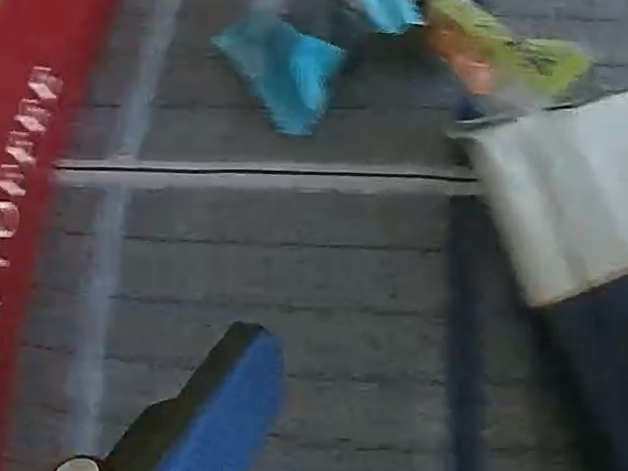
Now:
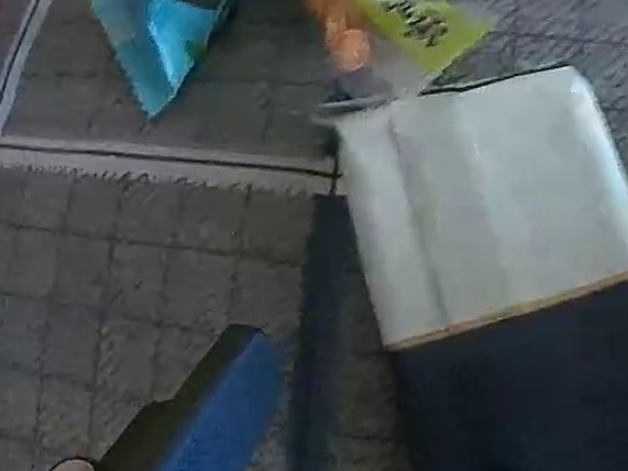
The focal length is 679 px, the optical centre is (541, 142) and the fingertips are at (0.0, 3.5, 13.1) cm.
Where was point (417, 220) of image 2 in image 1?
[550, 208]
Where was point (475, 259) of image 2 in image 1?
[598, 233]
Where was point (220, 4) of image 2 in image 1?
[351, 43]
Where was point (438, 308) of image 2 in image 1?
[573, 272]
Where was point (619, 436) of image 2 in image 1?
out of view
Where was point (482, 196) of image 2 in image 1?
[599, 186]
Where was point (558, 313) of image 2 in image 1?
out of view
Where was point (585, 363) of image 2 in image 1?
out of view
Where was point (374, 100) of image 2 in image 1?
[503, 117]
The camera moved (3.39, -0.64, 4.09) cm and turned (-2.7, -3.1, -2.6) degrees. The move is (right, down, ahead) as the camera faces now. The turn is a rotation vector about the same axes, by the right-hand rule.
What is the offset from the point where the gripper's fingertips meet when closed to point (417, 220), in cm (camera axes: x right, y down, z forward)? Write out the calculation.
Match in image 1: (550, 208)
Lens distortion: small
Without the rotation = (550, 208) rotated by (2.7, 3.1, 2.6) degrees = (584, 177)
Disparity in x = 584 - 417 = 167 px
Pixels from centre = 584 - 541 = 43 px
Depth = (focal length · move right - pixels from centre · move ahead) / disparity = (679 · 3.39 - 43 · 4.09) / 167 = (2301.81 - 175.87) / 167 = 2125.94 / 167 = 12.7 cm
Right of the camera = (x - centre x) · depth / focal length = (417 - 541) · 12.7 / 679 = -2.3 cm
Down from the camera = (y - centre y) · depth / focal length = (220 - 142) · 12.7 / 679 = 1.5 cm
From the fingertips = (right, down, depth) - fingertips = (-2.3, 1.5, 12.7) - (0.0, 3.5, 13.1) = (-2.3, -2.0, -0.4) cm
Would closing now pinch that exact spot? no
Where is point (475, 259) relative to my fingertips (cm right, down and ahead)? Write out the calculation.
Match in image 1: (598, 233)
Lens distortion: small
Without the rotation = (598, 233) rotated by (2.7, 3.1, 2.6) degrees = (631, 204)
Disparity in x = 631 - 475 = 156 px
Pixels from centre = 631 - 541 = 90 px
Depth = (focal length · move right - pixels from centre · move ahead) / disparity = (679 · 3.39 - 90 · 4.09) / 156 = (2301.81 - 368.1) / 156 = 1933.71 / 156 = 12.4 cm
Right of the camera = (x - centre x) · depth / focal length = (475 - 541) · 12.4 / 679 = -1.2 cm
Down from the camera = (y - centre y) · depth / focal length = (259 - 142) · 12.4 / 679 = 2.1 cm
From the fingertips = (right, down, depth) - fingertips = (-1.2, 2.1, 12.4) - (0.0, 3.5, 13.1) = (-1.2, -1.4, -0.7) cm
Would closing now pinch that exact spot? maybe
